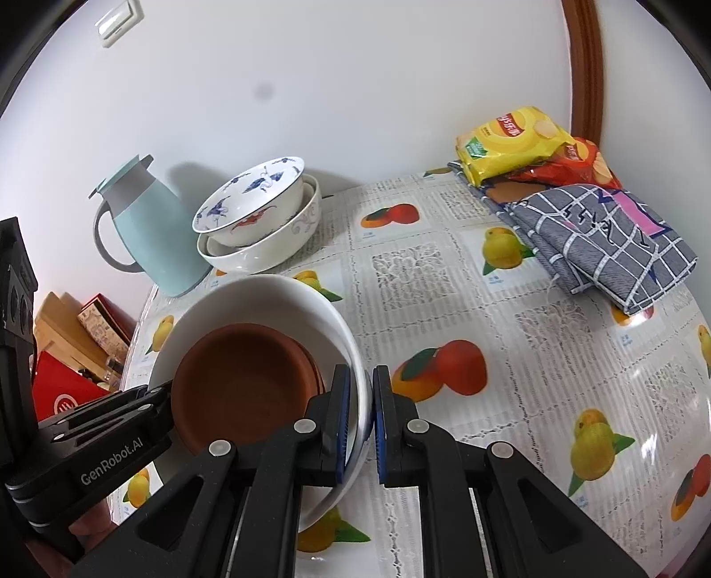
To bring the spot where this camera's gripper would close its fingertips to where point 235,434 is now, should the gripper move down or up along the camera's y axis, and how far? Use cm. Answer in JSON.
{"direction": "down", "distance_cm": 2.6}

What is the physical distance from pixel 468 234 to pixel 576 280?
14.5 cm

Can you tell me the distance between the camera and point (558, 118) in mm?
367

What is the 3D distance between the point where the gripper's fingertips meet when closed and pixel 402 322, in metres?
0.143

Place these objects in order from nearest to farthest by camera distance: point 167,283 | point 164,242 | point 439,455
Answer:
point 439,455, point 164,242, point 167,283

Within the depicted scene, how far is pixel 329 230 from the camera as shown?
38.9cm

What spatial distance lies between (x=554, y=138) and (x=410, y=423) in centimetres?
41.1

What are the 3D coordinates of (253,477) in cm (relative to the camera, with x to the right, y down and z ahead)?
(-3.1, 5.0, 6.3)

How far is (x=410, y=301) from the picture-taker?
0.278m

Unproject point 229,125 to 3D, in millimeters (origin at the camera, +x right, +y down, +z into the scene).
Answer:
(-213, -290, 339)

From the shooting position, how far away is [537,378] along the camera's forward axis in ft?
0.647

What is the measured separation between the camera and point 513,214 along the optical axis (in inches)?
11.33

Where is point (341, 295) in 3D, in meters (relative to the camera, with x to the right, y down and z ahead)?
(-0.022, -0.009, 0.303)

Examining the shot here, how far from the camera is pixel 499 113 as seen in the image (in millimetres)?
372

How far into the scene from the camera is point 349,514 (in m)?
0.168

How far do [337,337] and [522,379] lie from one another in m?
0.176

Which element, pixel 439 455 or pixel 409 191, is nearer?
pixel 439 455

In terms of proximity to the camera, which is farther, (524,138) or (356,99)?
(356,99)

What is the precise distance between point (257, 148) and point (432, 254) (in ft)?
1.092

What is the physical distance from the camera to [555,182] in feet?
1.033

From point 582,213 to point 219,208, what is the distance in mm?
516

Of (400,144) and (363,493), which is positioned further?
(400,144)

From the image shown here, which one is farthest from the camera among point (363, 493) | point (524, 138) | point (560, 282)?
point (524, 138)

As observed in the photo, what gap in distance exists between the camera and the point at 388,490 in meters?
0.176

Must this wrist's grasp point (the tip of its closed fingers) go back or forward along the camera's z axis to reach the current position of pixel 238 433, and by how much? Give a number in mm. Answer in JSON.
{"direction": "back", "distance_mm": 19}

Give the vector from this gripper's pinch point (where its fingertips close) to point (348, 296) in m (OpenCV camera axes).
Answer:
(-0.015, -0.044, 0.170)

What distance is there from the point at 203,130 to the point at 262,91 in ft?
0.384
